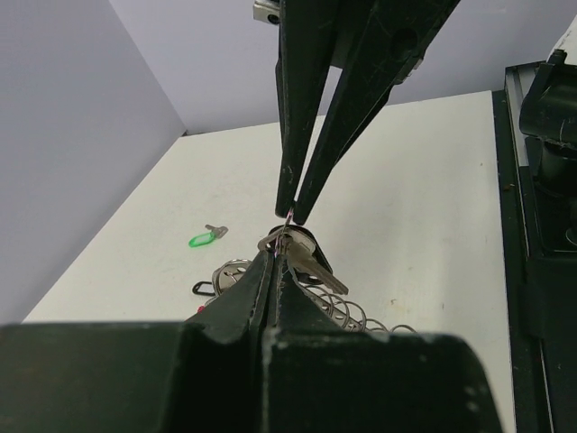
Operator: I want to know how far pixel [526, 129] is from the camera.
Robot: 35.1 cm.
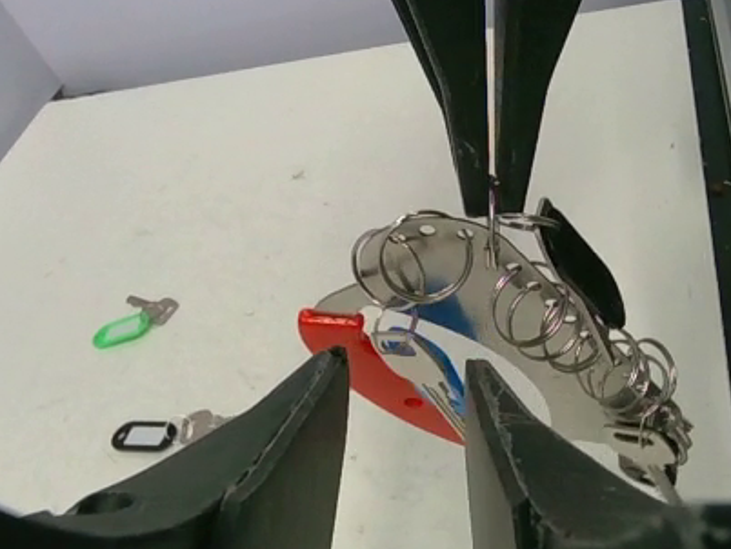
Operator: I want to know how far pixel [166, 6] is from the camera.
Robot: 78.6 cm.
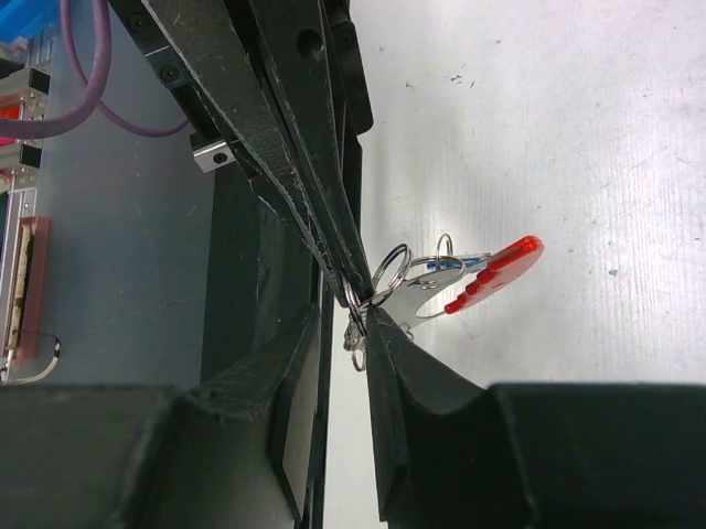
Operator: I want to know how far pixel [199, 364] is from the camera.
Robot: 46.6 cm.
